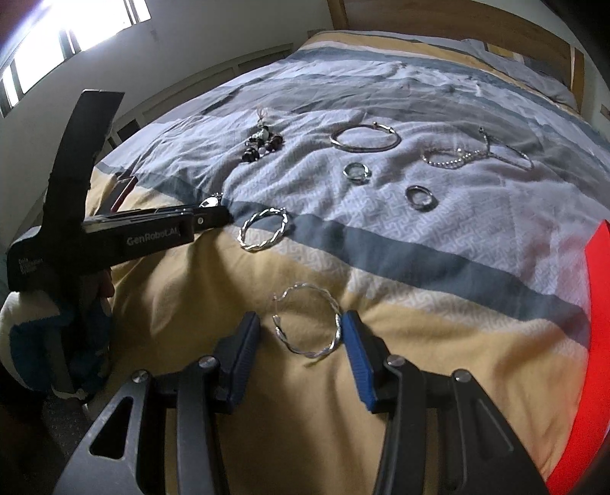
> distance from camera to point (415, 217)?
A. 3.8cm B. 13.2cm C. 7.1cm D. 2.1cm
B.
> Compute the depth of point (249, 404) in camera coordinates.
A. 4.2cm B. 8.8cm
B.
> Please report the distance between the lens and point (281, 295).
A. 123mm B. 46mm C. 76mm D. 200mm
A.
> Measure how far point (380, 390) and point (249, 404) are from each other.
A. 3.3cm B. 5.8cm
B.
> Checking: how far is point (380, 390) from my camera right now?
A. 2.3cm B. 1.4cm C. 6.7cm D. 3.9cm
C.
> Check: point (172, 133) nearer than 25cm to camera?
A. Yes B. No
B.
